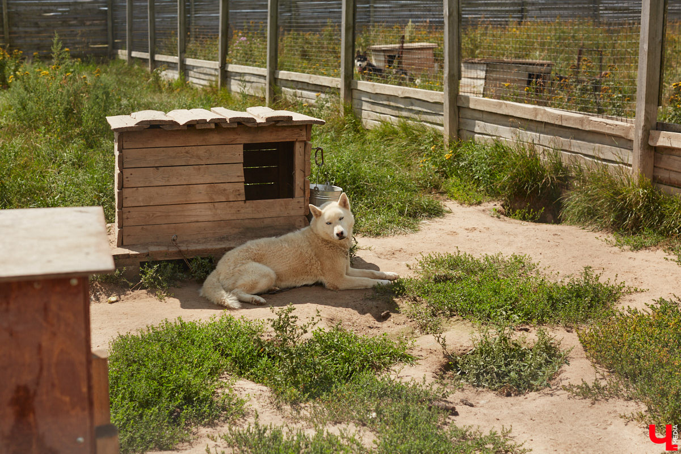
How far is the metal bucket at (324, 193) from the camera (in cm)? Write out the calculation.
Opposite edges: (309, 190), (342, 190)
Physical size ~ 34.1 cm
Size in pixels = 342 - 309 = 33 px
Focal length ~ 600 px
Depth = focal length * physical size / size in pixels = 600 * 34.1 / 33 = 620.0 cm
